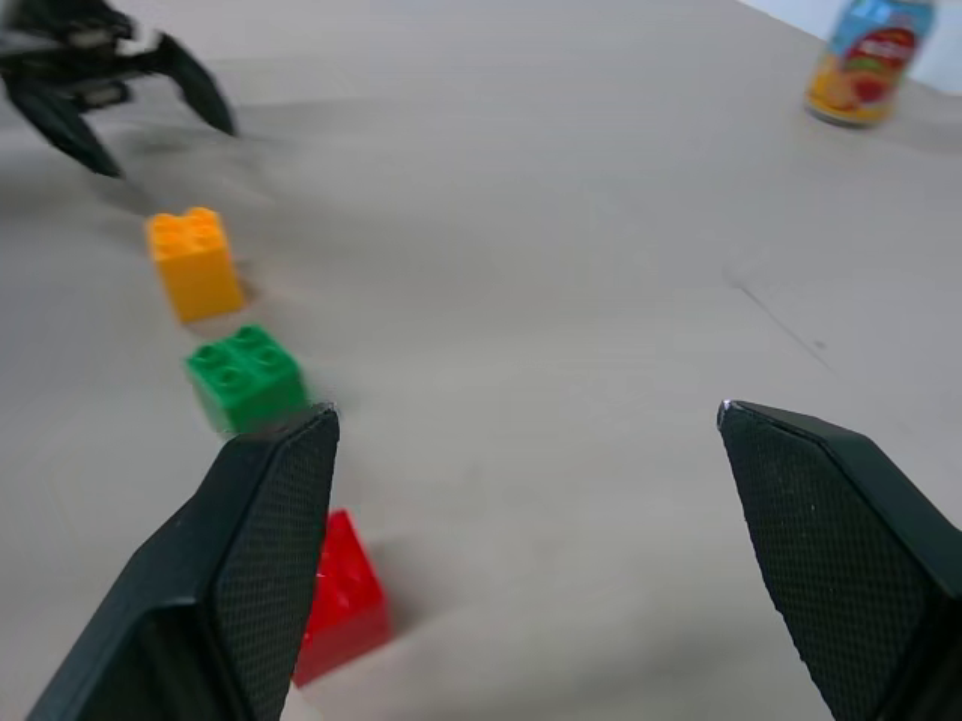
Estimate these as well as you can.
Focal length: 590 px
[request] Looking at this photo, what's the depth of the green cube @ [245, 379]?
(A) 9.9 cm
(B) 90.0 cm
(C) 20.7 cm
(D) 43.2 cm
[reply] C
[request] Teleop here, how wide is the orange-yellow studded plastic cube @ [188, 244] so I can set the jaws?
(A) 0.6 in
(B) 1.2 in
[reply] B
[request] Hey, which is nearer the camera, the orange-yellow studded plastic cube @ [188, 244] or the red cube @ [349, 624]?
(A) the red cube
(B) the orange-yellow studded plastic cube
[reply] A
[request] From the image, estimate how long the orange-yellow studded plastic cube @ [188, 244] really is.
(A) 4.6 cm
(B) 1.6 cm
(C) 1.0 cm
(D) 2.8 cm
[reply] A
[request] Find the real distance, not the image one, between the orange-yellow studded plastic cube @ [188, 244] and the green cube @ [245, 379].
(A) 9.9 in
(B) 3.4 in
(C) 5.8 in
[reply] B
